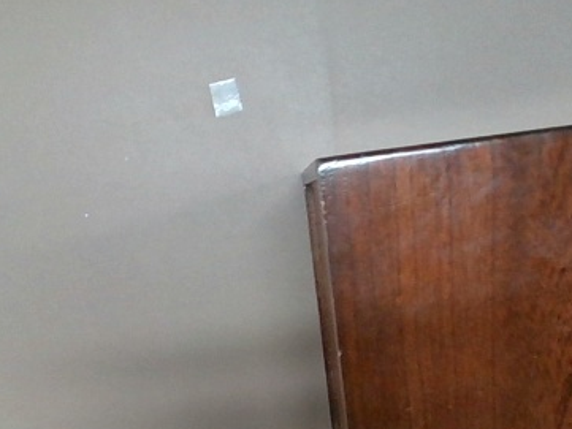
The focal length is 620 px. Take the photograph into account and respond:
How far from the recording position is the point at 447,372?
35.4cm

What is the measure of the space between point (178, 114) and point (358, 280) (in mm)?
273

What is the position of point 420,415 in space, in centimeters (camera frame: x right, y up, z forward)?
(7.8, -11.7, 35.4)

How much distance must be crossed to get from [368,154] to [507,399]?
0.163 metres

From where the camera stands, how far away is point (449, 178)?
353 mm

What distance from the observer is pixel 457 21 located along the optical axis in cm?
55.9

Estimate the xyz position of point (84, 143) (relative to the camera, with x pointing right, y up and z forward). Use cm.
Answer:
(-18.2, 6.4, 54.9)

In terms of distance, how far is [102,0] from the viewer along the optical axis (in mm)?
547

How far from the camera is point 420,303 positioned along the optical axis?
35.3 cm

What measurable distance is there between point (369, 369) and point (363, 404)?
0.069ft

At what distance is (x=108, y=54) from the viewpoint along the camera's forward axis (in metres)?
0.548

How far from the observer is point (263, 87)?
1.818ft

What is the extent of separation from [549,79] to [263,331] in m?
0.331

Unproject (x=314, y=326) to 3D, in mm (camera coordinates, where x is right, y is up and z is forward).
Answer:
(26, -103, 560)

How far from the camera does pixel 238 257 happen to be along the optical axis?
0.557 m

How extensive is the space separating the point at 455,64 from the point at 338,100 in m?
0.104

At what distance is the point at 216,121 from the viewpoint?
21.78 inches

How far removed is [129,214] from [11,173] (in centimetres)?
11.4
